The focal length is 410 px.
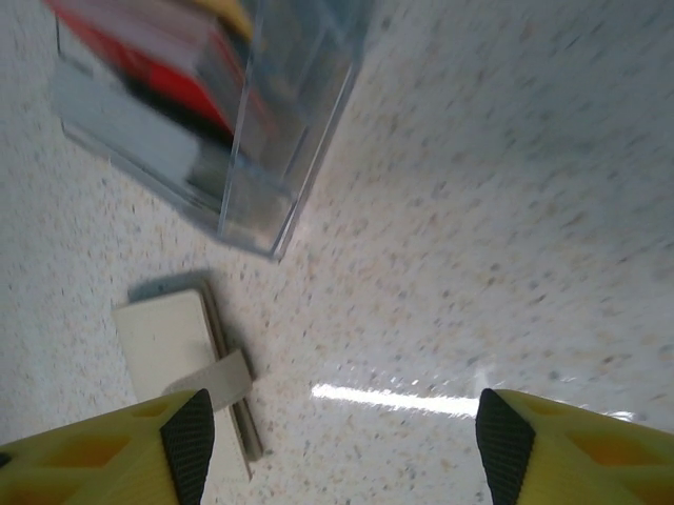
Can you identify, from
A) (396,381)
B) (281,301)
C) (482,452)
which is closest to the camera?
(482,452)

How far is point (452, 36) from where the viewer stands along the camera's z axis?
14.5 centimetres

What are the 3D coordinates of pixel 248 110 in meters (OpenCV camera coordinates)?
(-0.029, -0.047, 0.132)

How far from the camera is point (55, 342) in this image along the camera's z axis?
0.304 m

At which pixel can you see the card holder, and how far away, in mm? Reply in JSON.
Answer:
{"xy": [169, 342], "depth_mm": 216}

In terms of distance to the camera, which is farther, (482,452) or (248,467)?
(248,467)

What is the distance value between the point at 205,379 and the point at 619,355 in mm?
168

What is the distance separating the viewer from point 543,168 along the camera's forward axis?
139 mm

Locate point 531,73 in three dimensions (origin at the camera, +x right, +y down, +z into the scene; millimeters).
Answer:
(64, -61, 136)

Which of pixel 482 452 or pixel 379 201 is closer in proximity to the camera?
pixel 482 452

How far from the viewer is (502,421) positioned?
0.080m

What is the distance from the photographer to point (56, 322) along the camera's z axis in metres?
0.299

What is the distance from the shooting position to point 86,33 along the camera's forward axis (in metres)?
0.143

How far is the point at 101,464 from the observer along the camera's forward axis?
0.072 meters

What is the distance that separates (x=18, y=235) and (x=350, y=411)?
11.19 inches

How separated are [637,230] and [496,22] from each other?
0.083 m

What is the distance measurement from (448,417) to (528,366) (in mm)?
40

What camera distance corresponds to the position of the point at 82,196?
26.0 centimetres
